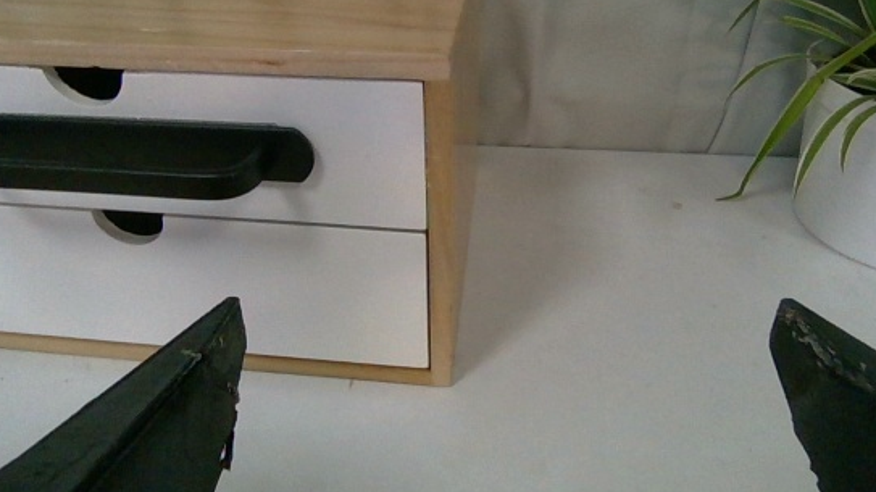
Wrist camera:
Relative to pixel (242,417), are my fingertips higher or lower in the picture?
In the picture, the fingertips appear higher than pixel (242,417).
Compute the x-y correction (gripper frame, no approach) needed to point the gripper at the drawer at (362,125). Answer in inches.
The gripper should go 1.8in to the left and 2.3in down.
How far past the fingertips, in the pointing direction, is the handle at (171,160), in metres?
Approximately 0.175m.
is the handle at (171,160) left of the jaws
yes
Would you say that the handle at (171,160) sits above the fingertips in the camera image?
Yes.
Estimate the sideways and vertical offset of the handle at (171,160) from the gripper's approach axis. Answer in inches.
To center the handle at (171,160) on the tool axis, the gripper moves 5.1in to the left and 2.8in down.
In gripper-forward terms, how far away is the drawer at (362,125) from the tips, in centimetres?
Estimated 18.8cm.
